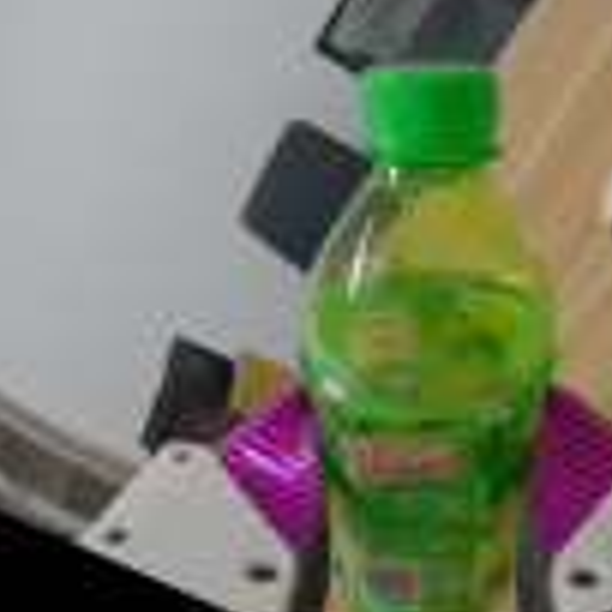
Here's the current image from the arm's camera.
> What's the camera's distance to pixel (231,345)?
2002 mm.
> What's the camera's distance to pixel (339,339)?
98 mm.
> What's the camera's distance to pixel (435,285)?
90 mm.
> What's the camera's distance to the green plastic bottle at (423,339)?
92 mm.
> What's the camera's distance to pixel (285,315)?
1902 mm.
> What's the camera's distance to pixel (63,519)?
2274 mm.
